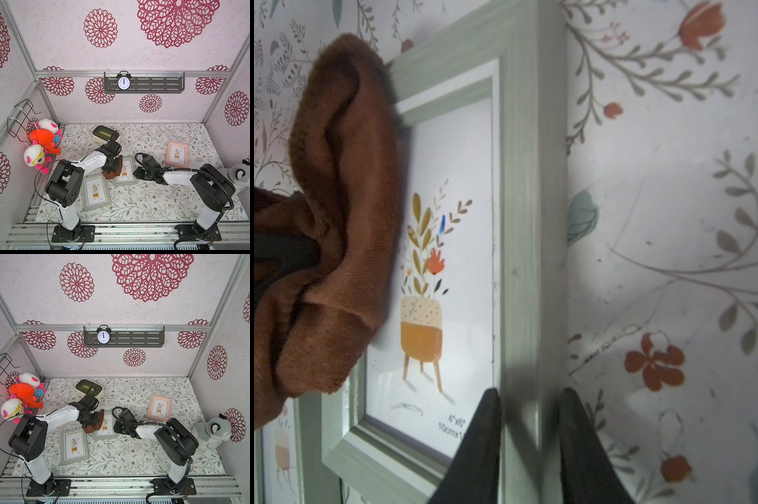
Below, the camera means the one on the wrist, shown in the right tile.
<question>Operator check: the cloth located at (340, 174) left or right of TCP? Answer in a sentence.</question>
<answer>The cloth located at (340, 174) is positioned to the gripper's left.</answer>
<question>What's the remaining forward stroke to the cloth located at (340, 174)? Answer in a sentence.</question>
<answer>The fingertips would draw even with the cloth located at (340, 174) after a forward move of 7.2 cm.</answer>
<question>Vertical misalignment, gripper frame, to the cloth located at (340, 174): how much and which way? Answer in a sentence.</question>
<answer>In the wrist view, the vertical jog that puts the tool tip in line with the cloth located at (340, 174) is 5.7 cm up.</answer>
